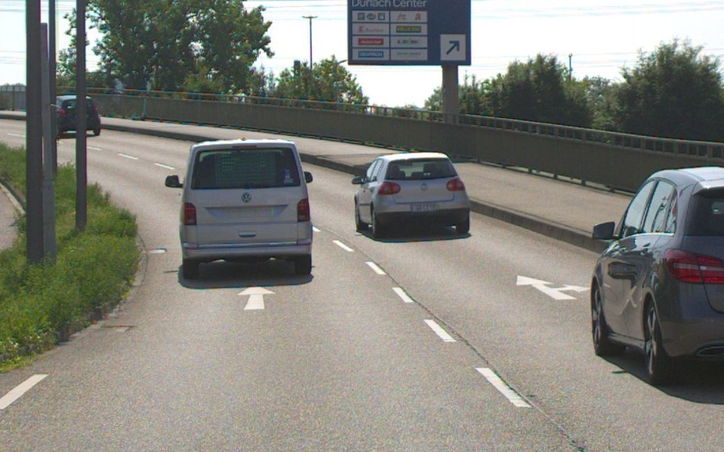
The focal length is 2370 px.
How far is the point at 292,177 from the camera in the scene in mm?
32288

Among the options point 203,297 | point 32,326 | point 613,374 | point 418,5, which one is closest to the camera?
point 613,374

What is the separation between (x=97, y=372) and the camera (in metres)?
16.4

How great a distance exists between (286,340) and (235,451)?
23.5 ft

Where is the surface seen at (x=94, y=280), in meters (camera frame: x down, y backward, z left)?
(0.54, -23.30, 2.64)

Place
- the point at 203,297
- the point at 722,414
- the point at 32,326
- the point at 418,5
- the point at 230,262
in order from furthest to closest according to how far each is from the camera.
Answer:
the point at 418,5 > the point at 230,262 > the point at 203,297 > the point at 32,326 > the point at 722,414

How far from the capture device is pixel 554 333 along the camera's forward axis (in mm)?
19707

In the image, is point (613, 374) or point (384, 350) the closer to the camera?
point (613, 374)

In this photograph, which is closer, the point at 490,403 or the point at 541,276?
the point at 490,403

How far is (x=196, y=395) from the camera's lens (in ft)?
48.8

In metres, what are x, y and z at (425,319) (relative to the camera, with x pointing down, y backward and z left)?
(0.85, -21.62, -0.58)

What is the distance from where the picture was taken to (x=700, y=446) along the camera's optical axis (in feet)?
40.3

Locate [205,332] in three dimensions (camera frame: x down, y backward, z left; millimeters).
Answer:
(911, -20348, 1344)

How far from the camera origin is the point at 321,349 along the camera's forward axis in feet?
60.3

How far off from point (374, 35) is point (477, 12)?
304 cm

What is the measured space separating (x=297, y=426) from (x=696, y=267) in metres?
3.58

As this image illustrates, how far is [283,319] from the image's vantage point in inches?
864

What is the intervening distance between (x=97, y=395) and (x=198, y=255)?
19736 mm

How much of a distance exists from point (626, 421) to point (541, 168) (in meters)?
38.1

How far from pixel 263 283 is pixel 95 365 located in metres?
10.8

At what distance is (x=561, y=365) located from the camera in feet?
55.5

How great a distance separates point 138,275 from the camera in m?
29.1

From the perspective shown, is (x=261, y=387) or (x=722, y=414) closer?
(x=722, y=414)
